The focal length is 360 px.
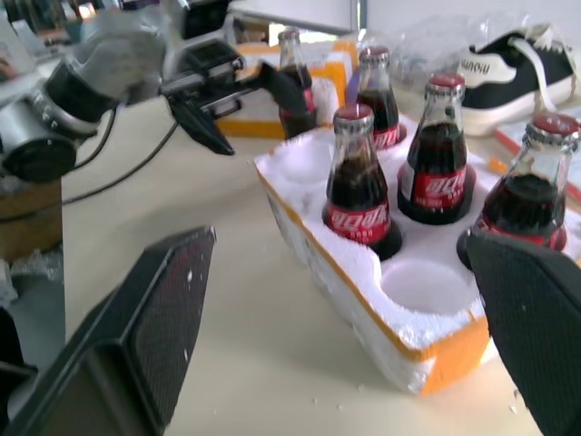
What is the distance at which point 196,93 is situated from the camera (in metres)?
0.33

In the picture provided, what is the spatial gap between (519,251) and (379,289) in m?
0.17

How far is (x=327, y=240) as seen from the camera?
278mm

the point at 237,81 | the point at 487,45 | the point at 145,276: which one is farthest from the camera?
the point at 487,45

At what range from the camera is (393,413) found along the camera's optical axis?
263 millimetres

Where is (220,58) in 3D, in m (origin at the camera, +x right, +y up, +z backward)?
(-0.061, 0.146, -0.326)

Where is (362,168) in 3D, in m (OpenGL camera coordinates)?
(0.054, 0.035, -0.255)

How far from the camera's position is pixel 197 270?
85mm

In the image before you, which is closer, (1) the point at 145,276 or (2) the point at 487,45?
(1) the point at 145,276

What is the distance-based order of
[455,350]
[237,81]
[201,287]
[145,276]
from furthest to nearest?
[237,81]
[455,350]
[201,287]
[145,276]

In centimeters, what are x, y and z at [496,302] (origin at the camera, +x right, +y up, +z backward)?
(5.0, -2.0, -8.5)

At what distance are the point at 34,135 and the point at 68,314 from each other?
0.629 feet

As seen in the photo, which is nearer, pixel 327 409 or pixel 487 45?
pixel 327 409

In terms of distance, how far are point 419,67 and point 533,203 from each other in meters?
0.44

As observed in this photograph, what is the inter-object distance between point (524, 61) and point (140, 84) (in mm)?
496

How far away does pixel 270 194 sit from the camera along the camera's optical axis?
34.7 centimetres

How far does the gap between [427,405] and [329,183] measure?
0.592ft

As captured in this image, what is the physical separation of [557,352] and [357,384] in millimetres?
245

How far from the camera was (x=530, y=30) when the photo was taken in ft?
1.65

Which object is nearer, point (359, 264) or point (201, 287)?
point (201, 287)

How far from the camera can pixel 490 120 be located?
0.49m

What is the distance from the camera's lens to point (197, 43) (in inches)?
12.92

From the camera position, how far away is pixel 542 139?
20.1 centimetres
